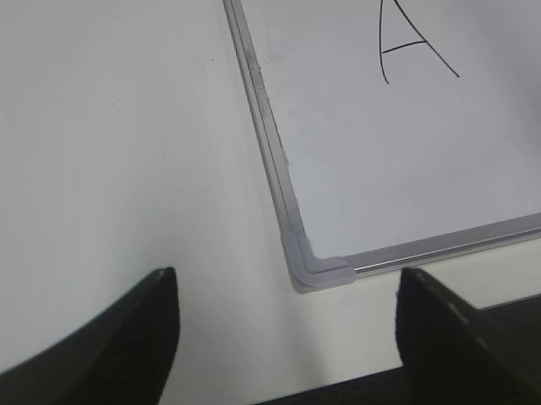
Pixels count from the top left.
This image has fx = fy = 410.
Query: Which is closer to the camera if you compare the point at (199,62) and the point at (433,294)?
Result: The point at (433,294) is closest.
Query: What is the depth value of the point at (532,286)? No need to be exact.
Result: The point at (532,286) sits about 0.32 metres away.
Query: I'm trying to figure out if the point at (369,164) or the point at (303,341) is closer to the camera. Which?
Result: The point at (303,341), I think.
